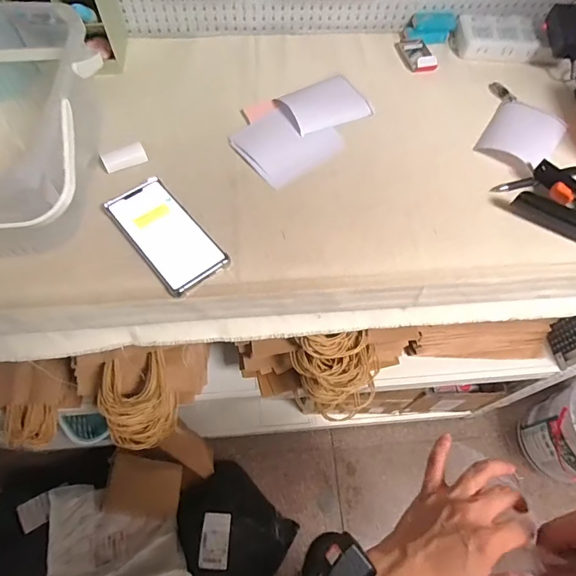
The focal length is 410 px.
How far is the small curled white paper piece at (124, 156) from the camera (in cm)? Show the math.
Edge pixels: (102, 165), (145, 151)
True size parallel to the image plane ~ 6.0 cm
Apparent size = sqrt((145 - 102)**2 + (165 - 151)**2) = 45 px
Depth = focal length * true size / apparent size = 410 * 6.0 / 45 = 54.7 cm
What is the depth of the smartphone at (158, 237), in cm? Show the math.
Edge pixels: (132, 188), (204, 281)
True size parallel to the image plane ~ 14.2 cm
Apparent size = sqrt((204 - 132)**2 + (281 - 188)**2) = 118 px
Depth = focal length * true size / apparent size = 410 * 14.2 / 118 = 49.3 cm
